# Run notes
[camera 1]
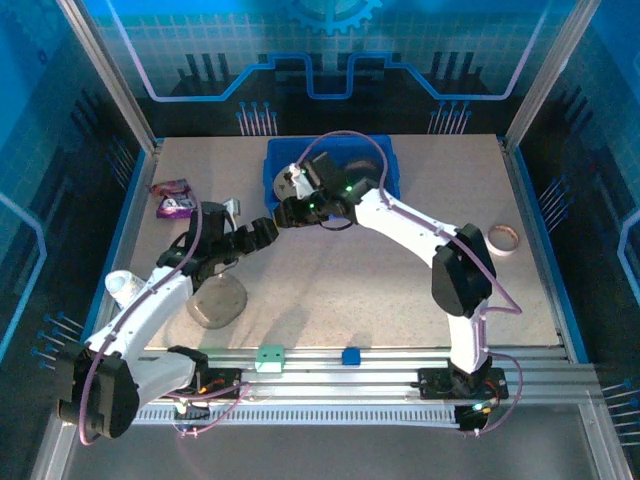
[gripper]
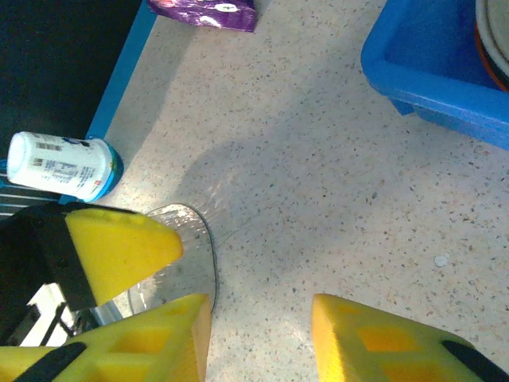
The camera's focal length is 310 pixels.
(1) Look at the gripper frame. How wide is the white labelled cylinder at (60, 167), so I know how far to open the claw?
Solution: 2.8 inches
